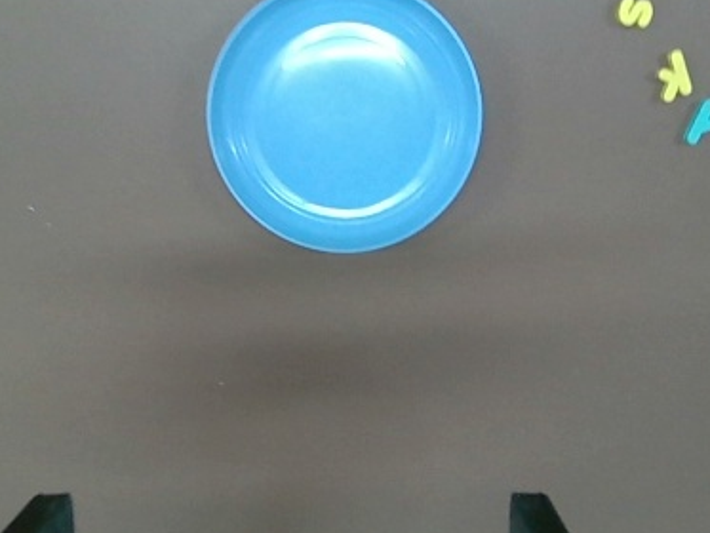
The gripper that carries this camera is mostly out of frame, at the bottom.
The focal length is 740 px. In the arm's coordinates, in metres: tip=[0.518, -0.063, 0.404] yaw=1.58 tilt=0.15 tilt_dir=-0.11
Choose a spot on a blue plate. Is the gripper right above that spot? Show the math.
Blue plate: at (345, 103)
Where the gripper would land: (336, 190)
Error right in the picture ≈ 0.008 m
Error up in the picture ≈ 0.064 m
Picture right, in the arm's axes = (cos(yaw), sin(yaw)) = (cos(1.58), sin(1.58)) = (-0.009, 1.000)
Picture up, in the arm's axes = (-sin(yaw), cos(yaw)) = (-1.000, -0.009)
Move = error right · picture right + error up · picture up = 0.008 · (-0.009, 1.000) + 0.064 · (-1.000, -0.009) = (-0.064, 0.007) m
Goal = tip + move = (0.518, -0.063) + (-0.064, 0.007) = (0.454, -0.056) m
Length of the move = √((-0.064)² + 0.007²) = 0.064 m
Lined up (within 0.02 m)? 0.064 ≥ 0.02, so no
